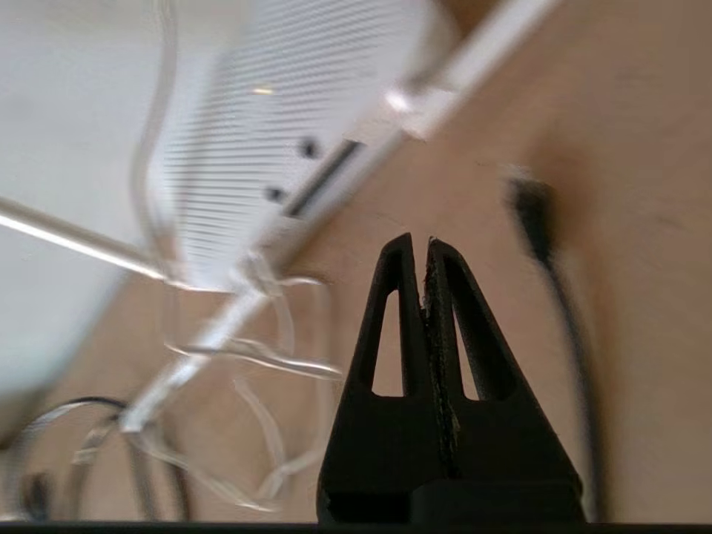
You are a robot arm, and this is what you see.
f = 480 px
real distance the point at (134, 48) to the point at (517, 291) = 23 cm
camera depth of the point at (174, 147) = 31 cm
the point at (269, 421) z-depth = 28 cm
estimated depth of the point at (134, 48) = 26 cm
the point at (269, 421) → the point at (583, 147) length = 22 cm
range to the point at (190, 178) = 30 cm
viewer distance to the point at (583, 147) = 18 cm
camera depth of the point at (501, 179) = 20 cm
